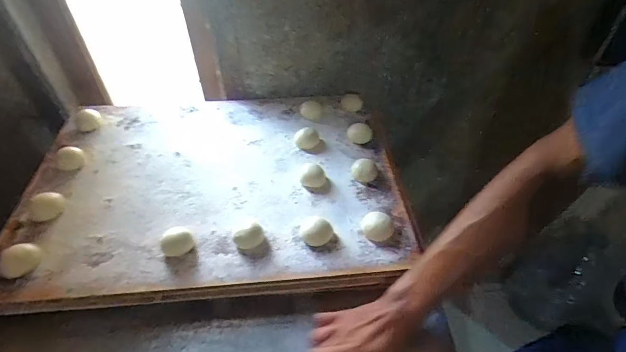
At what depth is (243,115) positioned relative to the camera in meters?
0.73

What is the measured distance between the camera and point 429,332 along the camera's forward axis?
450 millimetres

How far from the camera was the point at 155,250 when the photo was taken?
20.00 inches

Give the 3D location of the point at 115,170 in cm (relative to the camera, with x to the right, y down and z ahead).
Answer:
(-34.4, -1.0, 62.7)

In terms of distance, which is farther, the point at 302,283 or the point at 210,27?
the point at 210,27

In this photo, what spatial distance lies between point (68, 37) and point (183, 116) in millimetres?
303

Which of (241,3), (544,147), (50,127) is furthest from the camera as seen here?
(50,127)

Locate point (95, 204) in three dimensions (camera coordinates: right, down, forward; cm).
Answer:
(-34.7, 4.6, 57.6)

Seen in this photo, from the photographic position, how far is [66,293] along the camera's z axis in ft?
1.53

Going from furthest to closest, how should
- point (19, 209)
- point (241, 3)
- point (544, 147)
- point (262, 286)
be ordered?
point (241, 3), point (19, 209), point (262, 286), point (544, 147)

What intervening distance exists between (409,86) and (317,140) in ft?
1.00

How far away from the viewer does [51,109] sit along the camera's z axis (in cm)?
77.7

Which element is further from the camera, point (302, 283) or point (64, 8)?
point (64, 8)

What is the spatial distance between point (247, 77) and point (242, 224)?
362mm

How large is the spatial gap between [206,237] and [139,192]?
0.16m

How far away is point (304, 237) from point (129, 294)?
0.793 feet

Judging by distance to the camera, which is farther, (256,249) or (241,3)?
(241,3)

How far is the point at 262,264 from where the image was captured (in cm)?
49.5

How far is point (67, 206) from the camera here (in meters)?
0.57

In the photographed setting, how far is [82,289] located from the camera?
47.0cm

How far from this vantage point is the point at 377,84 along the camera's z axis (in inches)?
32.19

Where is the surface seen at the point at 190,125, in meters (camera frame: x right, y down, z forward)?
(-0.242, -0.099, 0.709)

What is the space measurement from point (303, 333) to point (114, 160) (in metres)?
0.45
